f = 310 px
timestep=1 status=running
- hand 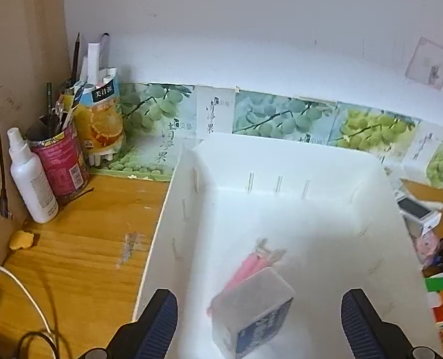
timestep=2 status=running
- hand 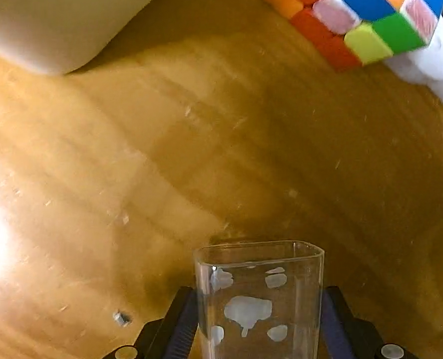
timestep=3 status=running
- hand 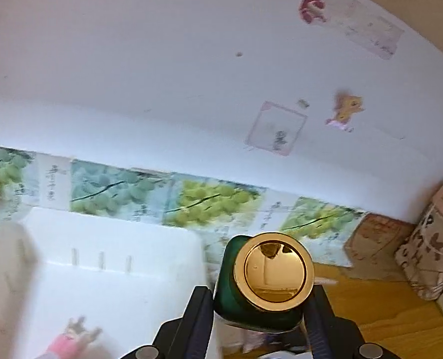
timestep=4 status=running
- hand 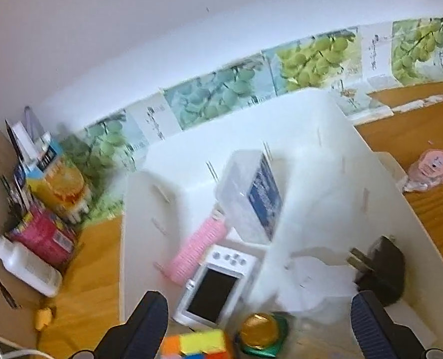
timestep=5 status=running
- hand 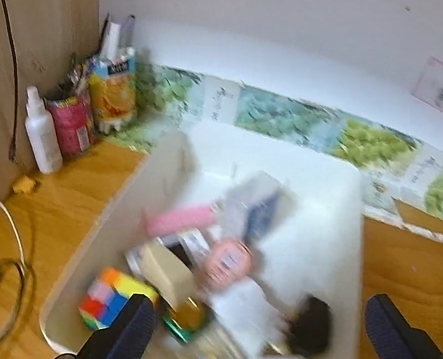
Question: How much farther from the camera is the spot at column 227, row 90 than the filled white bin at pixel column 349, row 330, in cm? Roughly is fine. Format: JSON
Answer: {"result_cm": 23}

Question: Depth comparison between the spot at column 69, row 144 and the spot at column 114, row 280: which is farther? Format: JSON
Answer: {"result": "spot at column 69, row 144"}

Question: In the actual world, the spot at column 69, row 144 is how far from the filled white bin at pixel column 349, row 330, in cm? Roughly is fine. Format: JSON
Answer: {"result_cm": 42}

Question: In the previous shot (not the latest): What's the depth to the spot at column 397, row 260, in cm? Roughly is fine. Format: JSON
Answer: {"result_cm": 20}

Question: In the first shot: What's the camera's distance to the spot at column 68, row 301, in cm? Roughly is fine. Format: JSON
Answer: {"result_cm": 28}

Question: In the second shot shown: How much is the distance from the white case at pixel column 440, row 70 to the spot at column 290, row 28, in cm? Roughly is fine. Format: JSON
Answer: {"result_cm": 9}

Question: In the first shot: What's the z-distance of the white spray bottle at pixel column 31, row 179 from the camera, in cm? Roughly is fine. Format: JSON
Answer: {"result_cm": 31}

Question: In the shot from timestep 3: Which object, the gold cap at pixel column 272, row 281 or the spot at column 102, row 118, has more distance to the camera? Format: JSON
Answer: {"result": "spot at column 102, row 118"}

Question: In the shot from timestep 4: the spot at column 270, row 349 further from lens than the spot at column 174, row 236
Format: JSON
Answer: {"result": false}

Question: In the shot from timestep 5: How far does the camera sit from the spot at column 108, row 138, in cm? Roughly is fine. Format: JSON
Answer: {"result_cm": 46}

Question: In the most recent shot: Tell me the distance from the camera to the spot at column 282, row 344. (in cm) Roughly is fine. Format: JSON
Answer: {"result_cm": 24}

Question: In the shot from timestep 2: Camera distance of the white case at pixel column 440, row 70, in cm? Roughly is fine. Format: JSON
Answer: {"result_cm": 13}

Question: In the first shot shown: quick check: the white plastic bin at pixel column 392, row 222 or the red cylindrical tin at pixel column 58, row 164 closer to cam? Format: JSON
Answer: {"result": "white plastic bin"}

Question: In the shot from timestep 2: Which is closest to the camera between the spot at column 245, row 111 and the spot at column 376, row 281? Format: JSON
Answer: {"result": "spot at column 245, row 111"}

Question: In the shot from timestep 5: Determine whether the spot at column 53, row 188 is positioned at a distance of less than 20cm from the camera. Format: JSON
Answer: {"result": false}

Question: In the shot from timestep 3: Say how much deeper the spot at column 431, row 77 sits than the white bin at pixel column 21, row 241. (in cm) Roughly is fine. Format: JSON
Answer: {"result_cm": 7}

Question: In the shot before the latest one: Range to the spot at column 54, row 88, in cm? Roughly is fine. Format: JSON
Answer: {"result_cm": 35}

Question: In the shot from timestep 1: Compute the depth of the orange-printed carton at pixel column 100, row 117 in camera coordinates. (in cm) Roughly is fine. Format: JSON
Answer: {"result_cm": 38}

